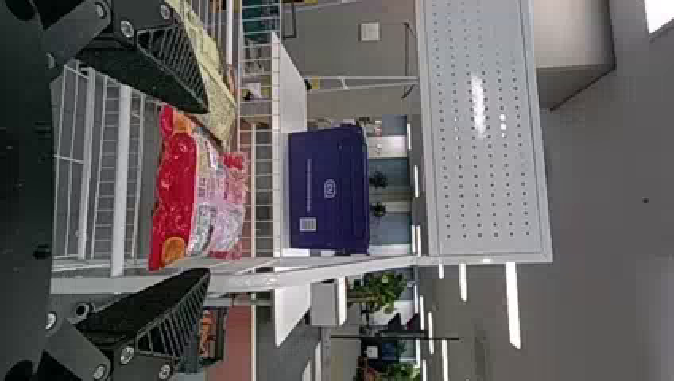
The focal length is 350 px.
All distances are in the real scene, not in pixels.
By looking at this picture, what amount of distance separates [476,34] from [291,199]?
3.438ft

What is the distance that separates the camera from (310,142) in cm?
148.5

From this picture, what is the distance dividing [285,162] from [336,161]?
218mm

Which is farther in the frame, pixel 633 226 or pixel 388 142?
pixel 388 142

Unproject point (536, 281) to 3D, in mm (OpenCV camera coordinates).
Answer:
(1879, 899, 3316)

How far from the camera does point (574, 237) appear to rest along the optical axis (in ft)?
8.77

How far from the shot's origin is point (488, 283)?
475.5 centimetres

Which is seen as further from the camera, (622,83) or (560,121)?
(560,121)

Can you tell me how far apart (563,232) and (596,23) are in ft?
5.19

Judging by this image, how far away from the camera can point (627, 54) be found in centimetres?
207.2

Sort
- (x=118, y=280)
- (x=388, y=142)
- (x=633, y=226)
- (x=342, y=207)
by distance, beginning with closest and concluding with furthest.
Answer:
(x=118, y=280) < (x=342, y=207) < (x=633, y=226) < (x=388, y=142)

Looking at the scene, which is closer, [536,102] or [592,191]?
[536,102]

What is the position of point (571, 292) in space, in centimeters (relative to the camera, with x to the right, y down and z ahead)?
(184.0, 83.5, 274.5)

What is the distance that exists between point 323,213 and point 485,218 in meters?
0.95

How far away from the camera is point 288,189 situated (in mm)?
1491

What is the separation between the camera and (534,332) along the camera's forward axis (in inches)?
132.52

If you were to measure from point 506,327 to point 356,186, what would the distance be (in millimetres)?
3711

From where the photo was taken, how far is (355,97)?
2.58 m

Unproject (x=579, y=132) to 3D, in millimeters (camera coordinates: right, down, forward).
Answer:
(1782, -425, 2571)

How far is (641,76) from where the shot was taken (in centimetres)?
197.3

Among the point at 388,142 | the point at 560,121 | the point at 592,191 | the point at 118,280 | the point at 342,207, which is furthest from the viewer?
the point at 388,142

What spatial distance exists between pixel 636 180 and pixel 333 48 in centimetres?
207.6

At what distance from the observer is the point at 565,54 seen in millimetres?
2214
